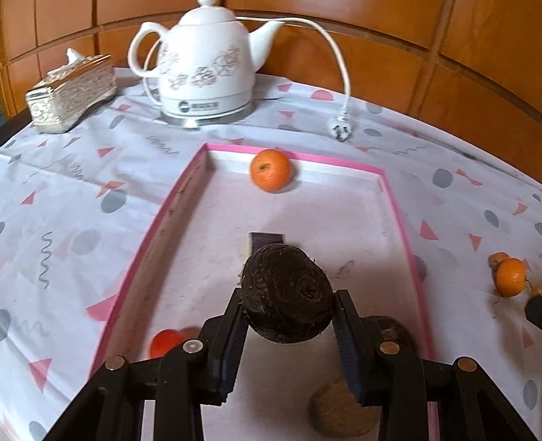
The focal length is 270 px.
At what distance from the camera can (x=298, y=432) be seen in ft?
0.374

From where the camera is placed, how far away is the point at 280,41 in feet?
1.304

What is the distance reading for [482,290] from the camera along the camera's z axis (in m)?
0.195

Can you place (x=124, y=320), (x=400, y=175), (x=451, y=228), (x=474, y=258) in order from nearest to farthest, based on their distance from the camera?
(x=124, y=320), (x=474, y=258), (x=451, y=228), (x=400, y=175)

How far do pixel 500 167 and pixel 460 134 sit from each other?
0.112 m

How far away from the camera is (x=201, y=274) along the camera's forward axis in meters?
0.185

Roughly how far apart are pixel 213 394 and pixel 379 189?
24.0cm

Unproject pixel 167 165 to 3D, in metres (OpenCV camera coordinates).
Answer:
(-0.114, -0.060, 0.274)

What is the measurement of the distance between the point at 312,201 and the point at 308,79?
30.4cm

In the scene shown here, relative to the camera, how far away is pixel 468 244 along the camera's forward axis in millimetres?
241

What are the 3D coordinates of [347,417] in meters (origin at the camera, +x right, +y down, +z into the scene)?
(0.035, 0.095, 0.099)

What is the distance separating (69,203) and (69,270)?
0.095 meters

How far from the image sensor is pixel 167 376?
0.062 m

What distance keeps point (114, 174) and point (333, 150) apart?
0.841 ft

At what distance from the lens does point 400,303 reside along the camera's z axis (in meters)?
0.174

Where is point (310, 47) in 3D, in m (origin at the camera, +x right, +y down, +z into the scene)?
(0.065, -0.304, 0.392)

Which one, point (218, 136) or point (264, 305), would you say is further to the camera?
point (218, 136)

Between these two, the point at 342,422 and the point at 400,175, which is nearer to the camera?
the point at 342,422

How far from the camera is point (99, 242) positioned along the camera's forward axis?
200mm

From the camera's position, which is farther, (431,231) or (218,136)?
(218,136)

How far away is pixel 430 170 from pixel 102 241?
39.0cm

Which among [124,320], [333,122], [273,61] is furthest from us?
[273,61]

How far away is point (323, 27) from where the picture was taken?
0.363 meters
